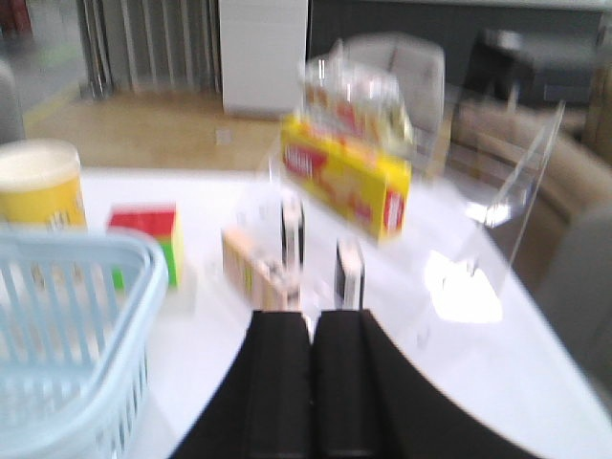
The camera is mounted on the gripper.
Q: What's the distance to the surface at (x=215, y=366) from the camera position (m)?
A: 0.551 metres, roughly.
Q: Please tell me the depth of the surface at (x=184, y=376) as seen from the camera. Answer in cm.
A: 53.8 centimetres from the camera.
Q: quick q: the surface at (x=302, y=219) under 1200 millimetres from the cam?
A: Yes.
